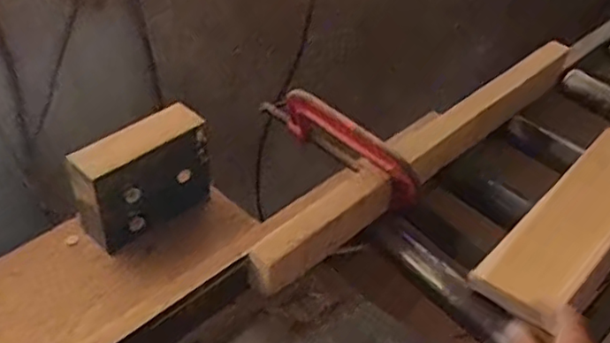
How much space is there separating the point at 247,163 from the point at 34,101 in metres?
0.665

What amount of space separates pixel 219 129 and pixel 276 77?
228 mm

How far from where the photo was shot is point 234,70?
1.470 m

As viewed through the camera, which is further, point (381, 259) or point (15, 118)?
point (15, 118)

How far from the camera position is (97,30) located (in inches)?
42.47

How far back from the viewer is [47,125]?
107.6 cm

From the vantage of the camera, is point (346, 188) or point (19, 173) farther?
point (19, 173)

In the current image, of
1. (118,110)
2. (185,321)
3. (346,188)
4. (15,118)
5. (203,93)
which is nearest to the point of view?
(185,321)

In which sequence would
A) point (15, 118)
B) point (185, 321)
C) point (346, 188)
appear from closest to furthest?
1. point (185, 321)
2. point (346, 188)
3. point (15, 118)

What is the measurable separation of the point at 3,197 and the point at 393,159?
659mm

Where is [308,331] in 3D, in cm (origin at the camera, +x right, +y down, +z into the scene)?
(0.4, 19.9, 77.0)

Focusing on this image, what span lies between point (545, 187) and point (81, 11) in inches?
34.60

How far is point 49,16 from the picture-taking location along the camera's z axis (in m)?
1.006

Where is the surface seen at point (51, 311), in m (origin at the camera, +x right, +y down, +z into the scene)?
(-0.322, 0.178, 0.787)

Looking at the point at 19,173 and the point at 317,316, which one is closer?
the point at 317,316

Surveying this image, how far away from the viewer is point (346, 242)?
0.902m

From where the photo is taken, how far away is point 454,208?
1.058 meters

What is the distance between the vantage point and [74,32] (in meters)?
1.056

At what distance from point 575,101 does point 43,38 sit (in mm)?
1022

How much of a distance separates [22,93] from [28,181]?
0.148m

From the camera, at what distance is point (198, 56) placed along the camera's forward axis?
1459mm

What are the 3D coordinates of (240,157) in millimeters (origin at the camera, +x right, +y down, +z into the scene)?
(-165, -34, 1617)

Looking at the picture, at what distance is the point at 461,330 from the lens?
0.838m
